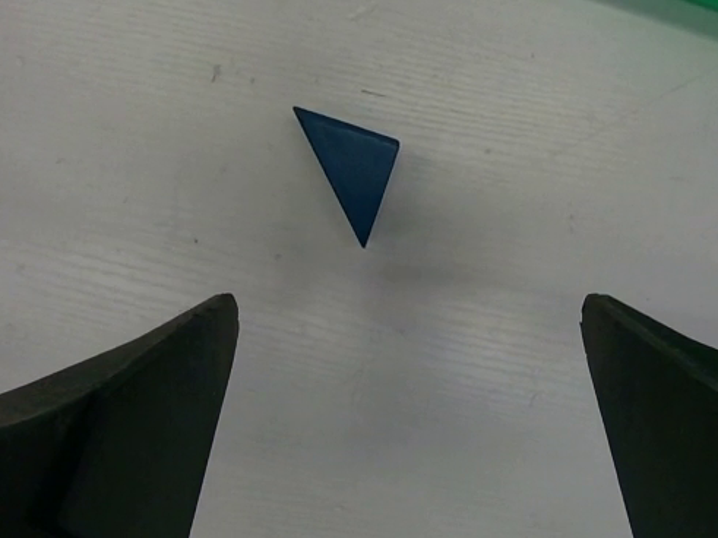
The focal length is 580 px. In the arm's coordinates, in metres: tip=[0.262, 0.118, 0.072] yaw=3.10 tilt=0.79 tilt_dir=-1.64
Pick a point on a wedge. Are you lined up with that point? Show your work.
Wedge: at (353, 168)
Going straight down, the gripper lands at: (408, 252)
Error right in the image: about -0.020 m
Error up in the image: about 0.033 m
Image right, in the arm's axes = (cos(yaw), sin(yaw)) = (cos(3.10), sin(3.10)) = (-0.999, 0.042)
Image up, in the arm's axes = (-sin(yaw), cos(yaw)) = (-0.042, -0.999)
Move = error right * image right + error up * image up = -0.020 * (-0.999, 0.042) + 0.033 * (-0.042, -0.999) = (0.019, -0.034) m
Goal = tip + move = (0.262, 0.118) + (0.019, -0.034) = (0.281, 0.084) m
Distance to move = sqrt(0.019^2 + (-0.034)^2) = 0.039 m
Lined up (within 0.02 m)? 0.039 >= 0.02, so no
